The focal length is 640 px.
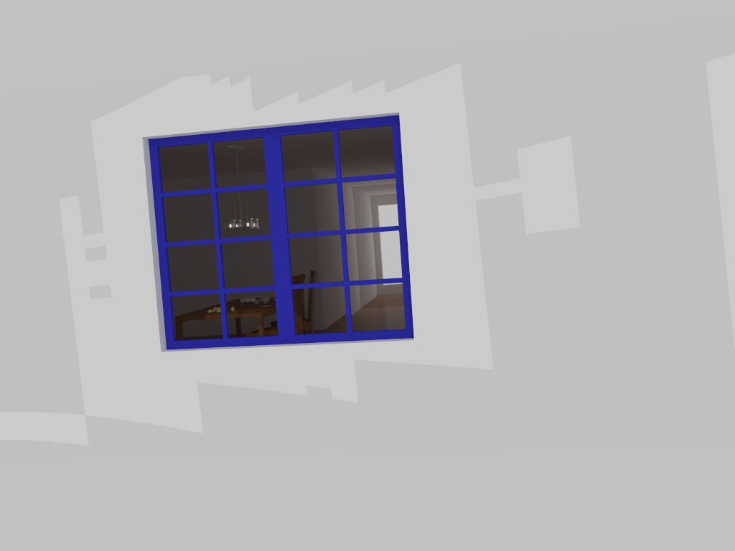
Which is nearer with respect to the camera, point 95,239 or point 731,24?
point 731,24

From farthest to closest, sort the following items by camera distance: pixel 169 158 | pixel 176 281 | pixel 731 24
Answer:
pixel 176 281
pixel 169 158
pixel 731 24

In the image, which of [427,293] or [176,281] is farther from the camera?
[176,281]

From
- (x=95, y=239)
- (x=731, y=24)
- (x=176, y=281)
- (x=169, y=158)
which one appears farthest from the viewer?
(x=176, y=281)

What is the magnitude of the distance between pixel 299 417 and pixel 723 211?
2.88 m

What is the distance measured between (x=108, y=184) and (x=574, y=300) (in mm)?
3108

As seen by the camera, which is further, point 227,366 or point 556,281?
point 227,366

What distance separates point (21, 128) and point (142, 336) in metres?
1.63

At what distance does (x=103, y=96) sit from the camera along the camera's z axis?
4212 millimetres

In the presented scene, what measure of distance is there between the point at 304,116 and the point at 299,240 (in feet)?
17.8

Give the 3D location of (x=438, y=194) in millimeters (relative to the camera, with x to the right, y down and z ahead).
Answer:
(444, -506, 3955)

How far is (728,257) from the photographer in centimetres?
375

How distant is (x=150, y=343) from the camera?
4274 millimetres

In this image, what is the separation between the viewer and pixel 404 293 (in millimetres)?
4108

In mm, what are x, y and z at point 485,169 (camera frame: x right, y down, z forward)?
(725, -650, 3908)

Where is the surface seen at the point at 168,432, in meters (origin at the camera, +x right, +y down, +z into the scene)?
(-1.34, 1.06, 4.30)

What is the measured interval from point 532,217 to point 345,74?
1461 mm

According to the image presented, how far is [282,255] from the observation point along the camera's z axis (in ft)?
13.8

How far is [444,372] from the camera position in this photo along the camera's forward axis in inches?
158

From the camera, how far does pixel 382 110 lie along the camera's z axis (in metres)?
3.97

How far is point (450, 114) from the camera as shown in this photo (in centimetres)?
392

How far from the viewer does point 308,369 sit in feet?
13.6

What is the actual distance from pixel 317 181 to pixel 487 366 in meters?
1.61
